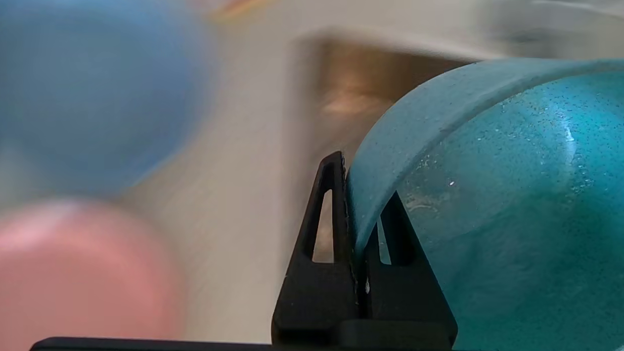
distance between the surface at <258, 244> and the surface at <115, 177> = 15.5 cm
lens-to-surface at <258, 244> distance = 34.9 cm
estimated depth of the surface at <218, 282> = 34.9 cm
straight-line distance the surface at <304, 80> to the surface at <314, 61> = 2.5 cm
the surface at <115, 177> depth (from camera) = 31.5 cm
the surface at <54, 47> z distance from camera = 30.6 cm
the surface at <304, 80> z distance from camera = 35.9 cm
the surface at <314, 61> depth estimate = 36.2 cm
